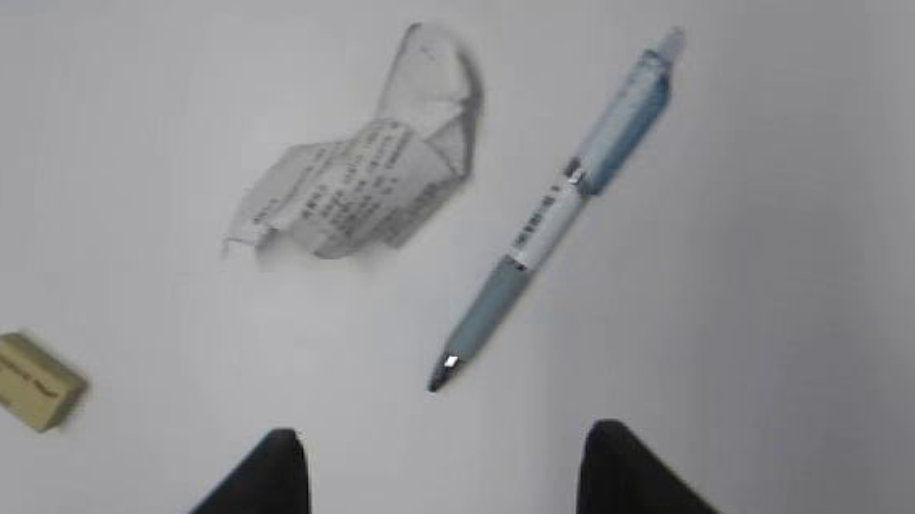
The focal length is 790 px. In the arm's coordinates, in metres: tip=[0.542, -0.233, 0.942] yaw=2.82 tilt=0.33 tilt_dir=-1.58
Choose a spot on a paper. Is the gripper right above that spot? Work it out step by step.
Paper: pixel (343, 195)
Where the gripper would land: (481, 346)
Offset right in the image ~ -0.040 m
Offset up in the image ~ 0.049 m
Image right, in the arm's axes = (cos(yaw), sin(yaw)) = (cos(2.82), sin(2.82)) = (-0.949, 0.316)
Image up, in the arm's axes = (-sin(yaw), cos(yaw)) = (-0.316, -0.949)
Move = offset right * image right + offset up * image up = -0.040 * (-0.949, 0.316) + 0.049 * (-0.316, -0.949) = (0.022, -0.059) m
Target = tip + move = (0.542, -0.233) + (0.022, -0.059) = (0.564, -0.292) m
Length of the move = sqrt(0.022**2 + (-0.059)**2) = 0.063 m
Lined up (within 0.02 m)? 0.063 >= 0.02, so no
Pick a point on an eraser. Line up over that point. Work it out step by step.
Eraser: pixel (15, 370)
Where the gripper would land: (481, 346)
Offset right in the image ~ -0.160 m
Offset up in the image ~ -0.009 m
Image right, in the arm's axes = (cos(yaw), sin(yaw)) = (cos(2.82), sin(2.82)) = (-0.949, 0.316)
Image up, in the arm's axes = (-sin(yaw), cos(yaw)) = (-0.316, -0.949)
Move = offset right * image right + offset up * image up = -0.160 * (-0.949, 0.316) + (-0.009) * (-0.316, -0.949) = (0.155, -0.042) m
Target = tip + move = (0.542, -0.233) + (0.155, -0.042) = (0.697, -0.275) m
Length of the move = sqrt(0.155**2 + (-0.042)**2) = 0.161 m
Lined up before moving (within 0.02 m)? 0.161 >= 0.02, so no
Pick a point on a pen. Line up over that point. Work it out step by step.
Pen: pixel (635, 107)
Where the gripper would land: (481, 346)
Offset right in the image ~ 0.049 m
Offset up in the image ~ 0.078 m
Image right, in the arm's axes = (cos(yaw), sin(yaw)) = (cos(2.82), sin(2.82)) = (-0.949, 0.316)
Image up, in the arm's axes = (-sin(yaw), cos(yaw)) = (-0.316, -0.949)
Move = offset right * image right + offset up * image up = 0.049 * (-0.949, 0.316) + 0.078 * (-0.316, -0.949) = (-0.071, -0.059) m
Target = tip + move = (0.542, -0.233) + (-0.071, -0.059) = (0.471, -0.292) m
Length of the move = sqrt((-0.071)**2 + (-0.059)**2) = 0.092 m
Lined up before moving (within 0.02 m)? 0.092 >= 0.02, so no
